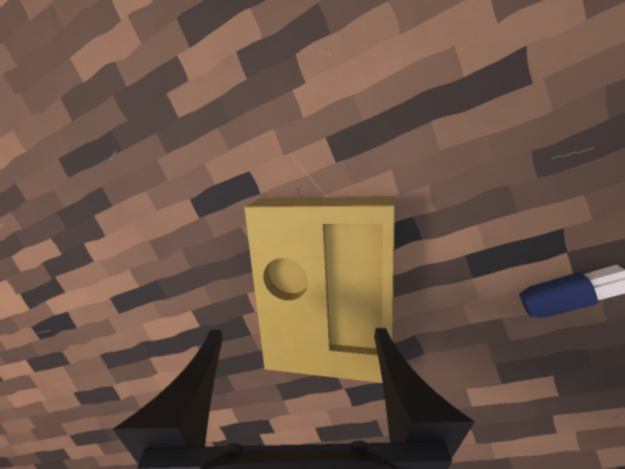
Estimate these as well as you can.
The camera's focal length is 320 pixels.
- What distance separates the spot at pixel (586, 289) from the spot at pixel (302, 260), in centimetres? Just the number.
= 13.8
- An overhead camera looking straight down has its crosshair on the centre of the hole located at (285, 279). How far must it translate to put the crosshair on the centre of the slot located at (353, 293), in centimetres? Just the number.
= 3.8
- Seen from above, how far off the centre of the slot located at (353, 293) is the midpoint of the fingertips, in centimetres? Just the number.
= 2.0
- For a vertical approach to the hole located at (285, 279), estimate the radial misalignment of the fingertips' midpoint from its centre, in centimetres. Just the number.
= 1.9
